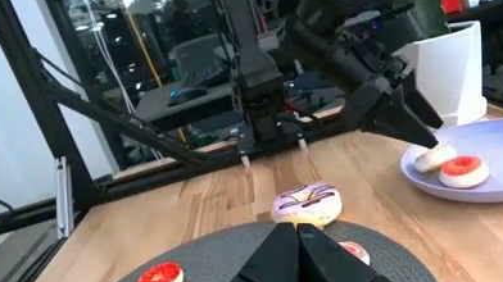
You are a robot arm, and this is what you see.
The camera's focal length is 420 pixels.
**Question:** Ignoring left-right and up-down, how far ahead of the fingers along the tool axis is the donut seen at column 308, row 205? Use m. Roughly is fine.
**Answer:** 0.33 m.

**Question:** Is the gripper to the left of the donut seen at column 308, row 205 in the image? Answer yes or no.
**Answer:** Yes.

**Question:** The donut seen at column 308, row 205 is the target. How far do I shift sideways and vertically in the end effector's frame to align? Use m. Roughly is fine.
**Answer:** Right by 0.04 m, down by 0.15 m.

